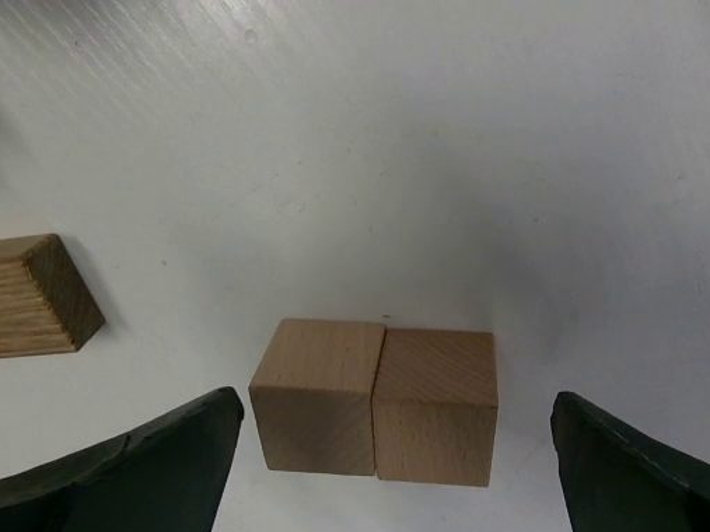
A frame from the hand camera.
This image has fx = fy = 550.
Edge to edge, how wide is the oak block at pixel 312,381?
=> 2.9 cm.
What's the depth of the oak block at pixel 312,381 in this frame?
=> 13.2 cm.
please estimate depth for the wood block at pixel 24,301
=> 14.1 cm.
